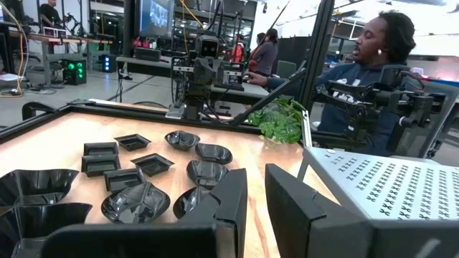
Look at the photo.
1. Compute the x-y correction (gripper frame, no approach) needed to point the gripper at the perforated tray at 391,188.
Shift 13.2 centimetres right and 6.3 centimetres down.
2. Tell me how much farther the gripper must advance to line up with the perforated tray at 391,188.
I'd say 8.0 centimetres.
